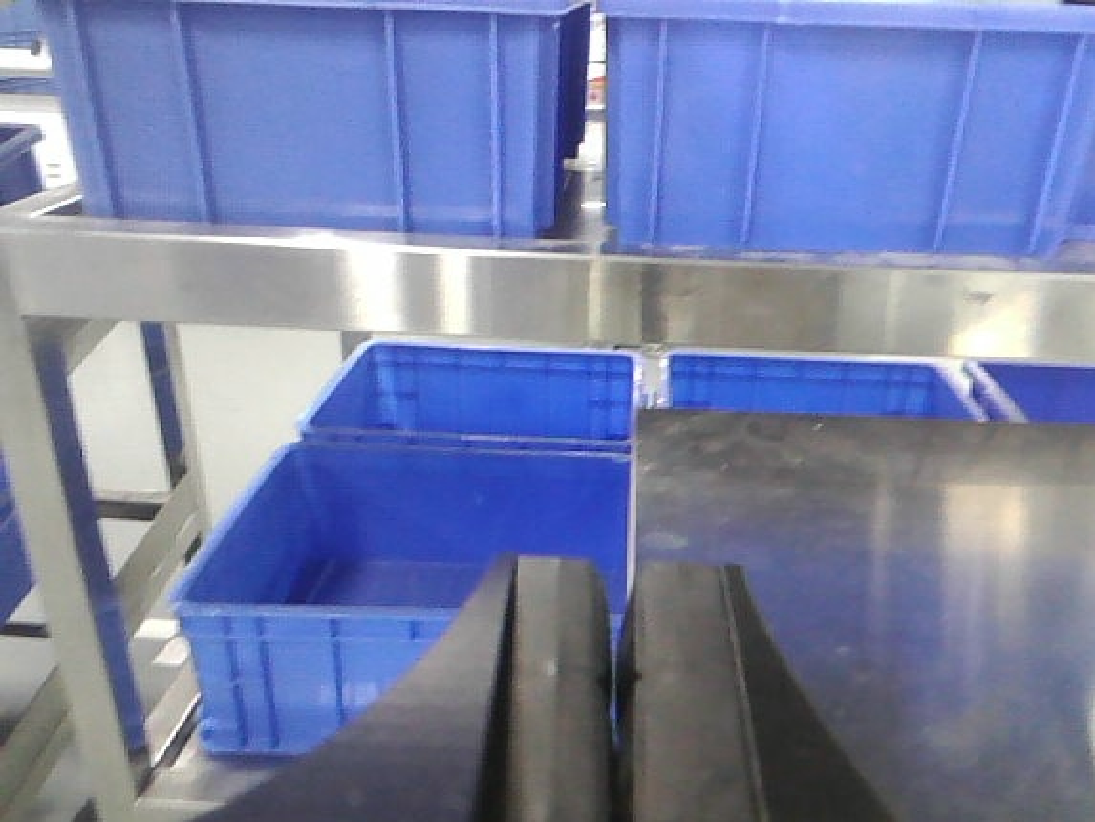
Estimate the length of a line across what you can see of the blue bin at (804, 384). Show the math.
Physical size ≈ 46.6 cm
Edges: (669, 379), (968, 392)
Apparent size = sqrt((968 - 669)^2 + (392 - 379)^2) = 299 px
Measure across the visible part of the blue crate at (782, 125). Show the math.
Physical size ≈ 31.7 cm
Edges: (608, 122), (1089, 131)
Apparent size = sqrt((1089 - 608)^2 + (131 - 122)^2) = 481 px
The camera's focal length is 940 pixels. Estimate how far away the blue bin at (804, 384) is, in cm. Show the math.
Distance from the camera = focal length * physical size / apparent size = 940 * 46.6 / 299 = 146.5 cm
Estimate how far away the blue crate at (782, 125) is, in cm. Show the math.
Distance from the camera = focal length * physical size / apparent size = 940 * 31.7 / 481 = 62.0 cm
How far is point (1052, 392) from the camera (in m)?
1.381
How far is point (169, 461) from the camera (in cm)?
139.0
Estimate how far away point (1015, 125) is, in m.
0.621
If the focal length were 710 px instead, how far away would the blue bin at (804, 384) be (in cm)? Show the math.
Distance from the camera = focal length * physical size / apparent size = 710 * 46.6 / 299 = 110.7 cm
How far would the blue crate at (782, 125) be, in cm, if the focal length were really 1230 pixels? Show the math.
Distance from the camera = focal length * physical size / apparent size = 1230 * 31.7 / 481 = 81.1 cm
